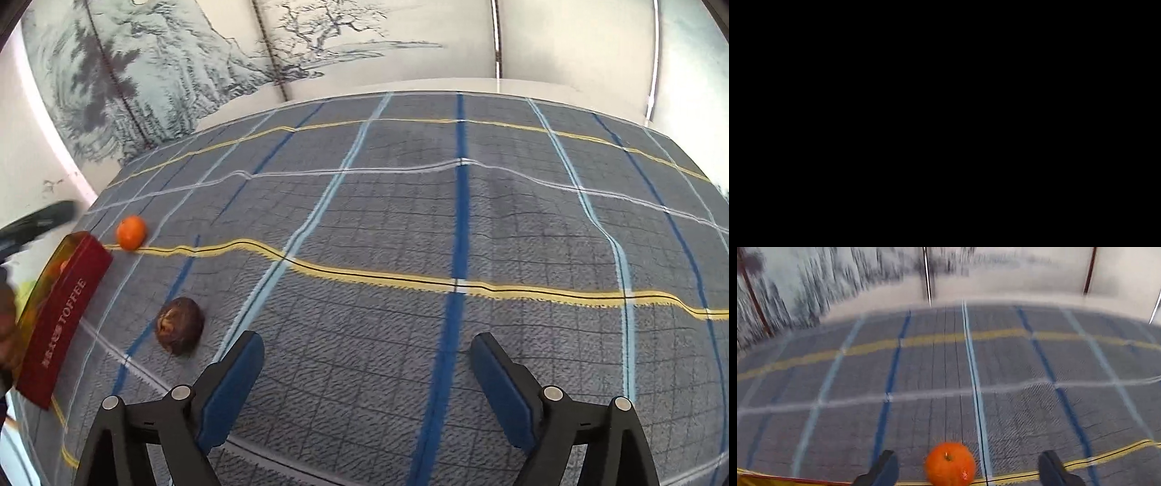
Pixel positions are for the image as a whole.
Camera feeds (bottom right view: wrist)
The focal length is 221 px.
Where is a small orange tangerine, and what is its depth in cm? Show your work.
Pixel: (950, 471)
Opposite edges: (923, 467), (977, 467)
Span in the image = 977 - 923 = 54 px
True span ~ 4.5 cm
Depth = focal length * true span / span in the image = 221 * 4.5 / 54 = 18.4 cm
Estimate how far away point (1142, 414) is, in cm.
24.2
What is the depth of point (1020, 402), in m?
0.256
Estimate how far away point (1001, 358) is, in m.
0.308
